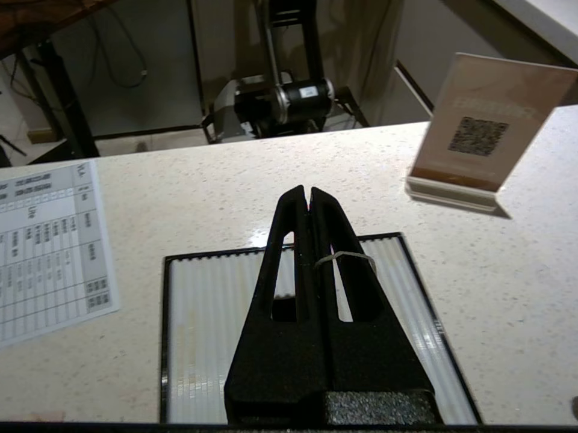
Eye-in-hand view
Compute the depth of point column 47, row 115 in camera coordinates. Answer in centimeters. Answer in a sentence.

That's 158.0 centimeters.

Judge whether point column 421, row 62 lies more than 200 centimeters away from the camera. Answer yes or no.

No.

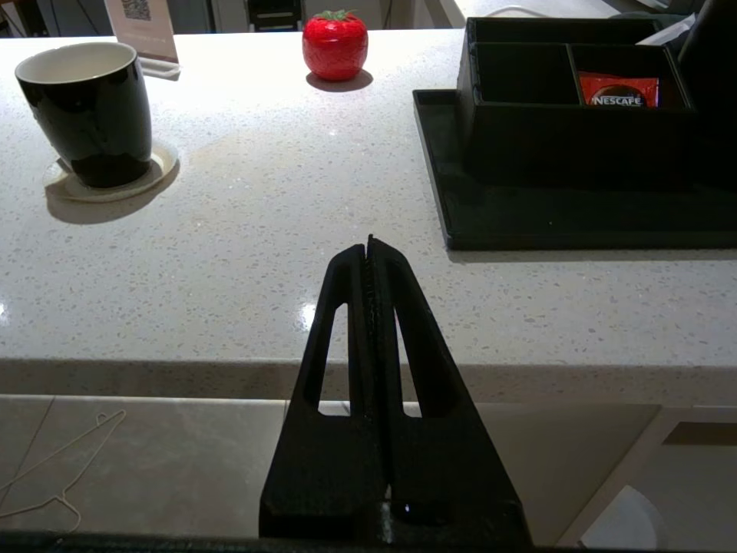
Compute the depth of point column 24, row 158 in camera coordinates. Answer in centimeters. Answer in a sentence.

That's 43.3 centimeters.

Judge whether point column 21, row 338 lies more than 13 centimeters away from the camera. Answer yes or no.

Yes.

